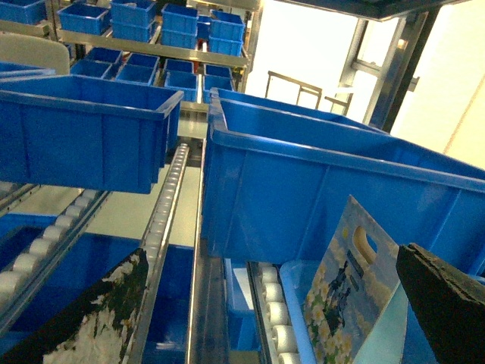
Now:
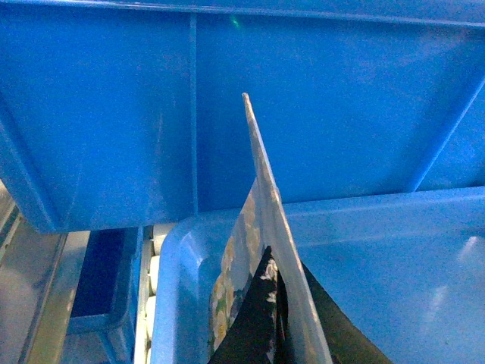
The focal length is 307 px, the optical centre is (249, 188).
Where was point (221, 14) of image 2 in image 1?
[342, 167]
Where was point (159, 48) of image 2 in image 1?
[312, 176]
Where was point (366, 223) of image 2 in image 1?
hidden
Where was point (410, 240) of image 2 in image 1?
hidden
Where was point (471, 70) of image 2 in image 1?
[446, 202]
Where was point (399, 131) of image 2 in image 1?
[412, 229]
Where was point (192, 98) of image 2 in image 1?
[317, 198]
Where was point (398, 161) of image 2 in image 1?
hidden
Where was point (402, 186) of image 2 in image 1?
hidden
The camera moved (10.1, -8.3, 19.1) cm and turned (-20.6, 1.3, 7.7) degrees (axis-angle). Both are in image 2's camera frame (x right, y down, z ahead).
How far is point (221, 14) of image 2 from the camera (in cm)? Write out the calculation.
Same point in image 1: (342, 167)
Lens distortion: small
Corrected for the turn = (342, 167) rotated by (20.6, -1.3, -7.7) degrees = (332, 35)
Parallax in x = 332 − 221 = 111 px
Pixels from centre = 332 − 249 = 83 px
Depth = (focal length × move right − pixels from centre × move ahead) ÷ parallax = (307 × 10.1 − 83 × 19.1) ÷ 111 = (3100.7 − 1585.3) ÷ 111 = 1515.4 ÷ 111 = 13.7 cm
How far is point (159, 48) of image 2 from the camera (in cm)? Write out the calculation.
Same point in image 1: (312, 176)
Lens distortion: small
Corrected for the turn = (312, 176) rotated by (20.6, -1.3, -7.7) degrees = (300, 50)
Parallax in x = 300 − 159 = 141 px
Pixels from centre = 300 − 249 = 51 px
Depth = (focal length × move right − pixels from centre × move ahead) ÷ parallax = (307 × 10.1 − 51 × 19.1) ÷ 141 = (3100.7 − 974.1) ÷ 141 = 2126.6 ÷ 141 = 15.1 cm
